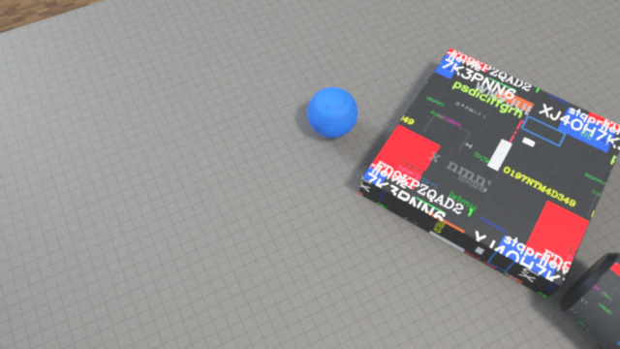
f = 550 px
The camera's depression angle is 61°.
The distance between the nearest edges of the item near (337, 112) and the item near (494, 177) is 30 millimetres.
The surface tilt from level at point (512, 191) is 0°.
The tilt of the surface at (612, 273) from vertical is 88°.
